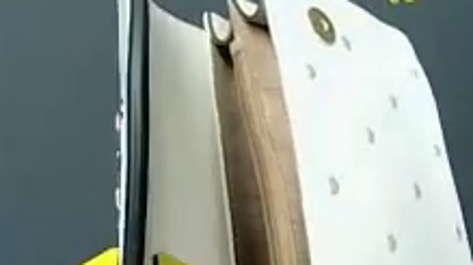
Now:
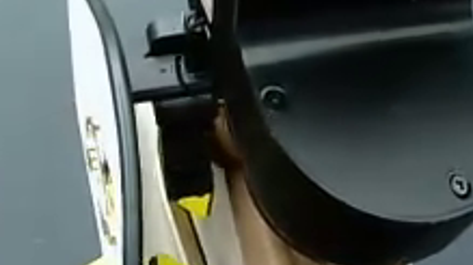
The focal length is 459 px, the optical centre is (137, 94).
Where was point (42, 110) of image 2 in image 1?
[85, 52]
